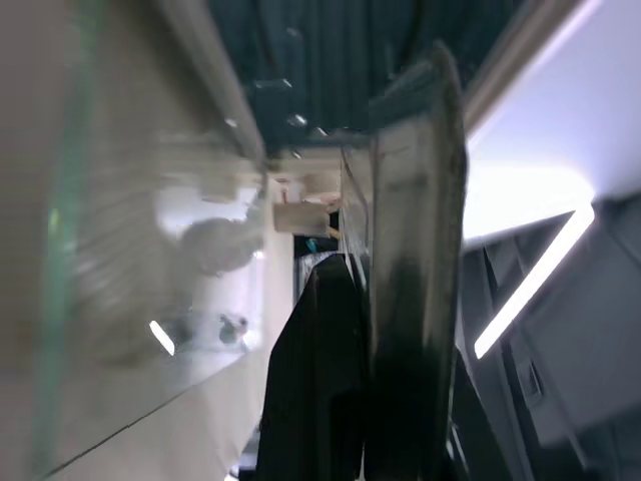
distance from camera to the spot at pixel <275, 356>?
Estimated at 6.5 centimetres.
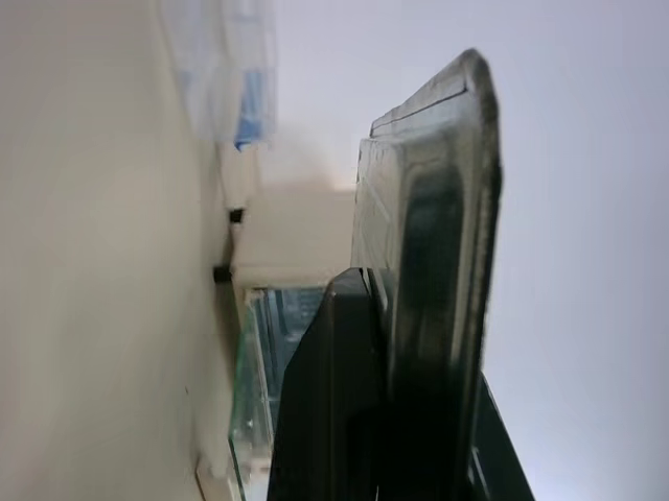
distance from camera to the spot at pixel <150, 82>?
Estimated at 23.7 centimetres.
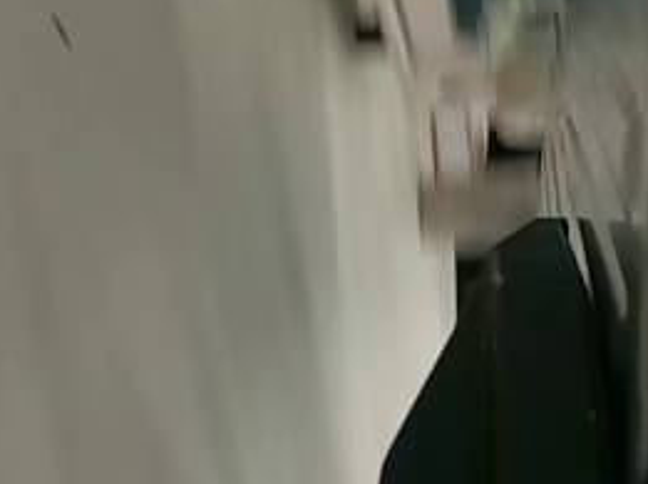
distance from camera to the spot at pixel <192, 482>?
Estimated at 20.4 centimetres.
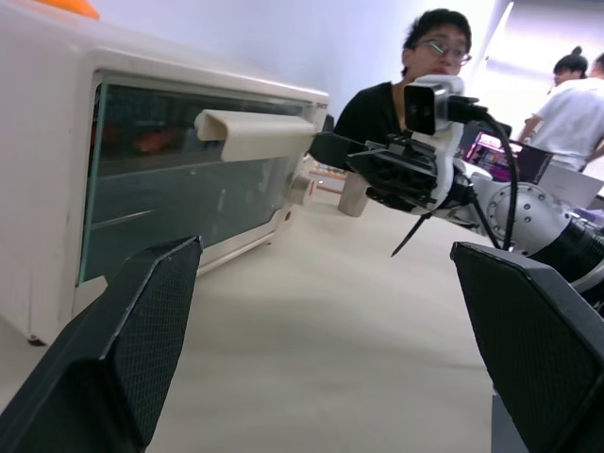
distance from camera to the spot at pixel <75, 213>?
Estimated at 19.3 centimetres.
